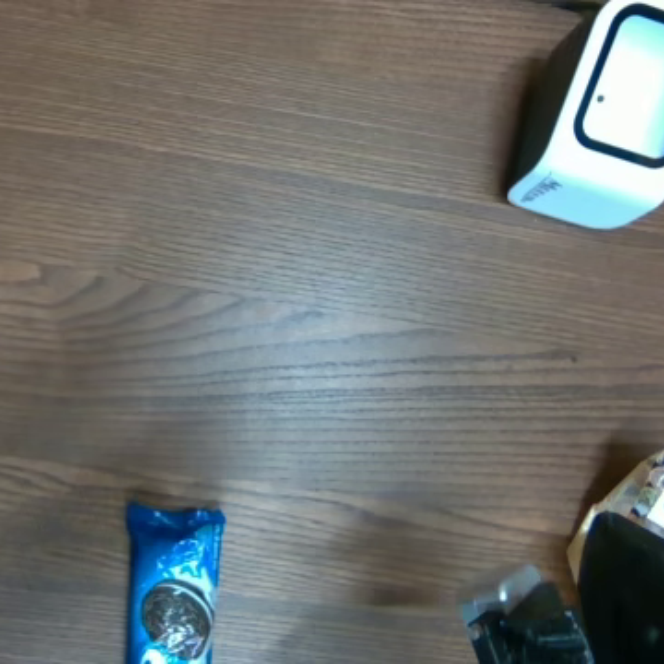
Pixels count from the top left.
Operator: Do you know how far the fingertips are from the white barcode scanner (inches)?
Robot: 15.6
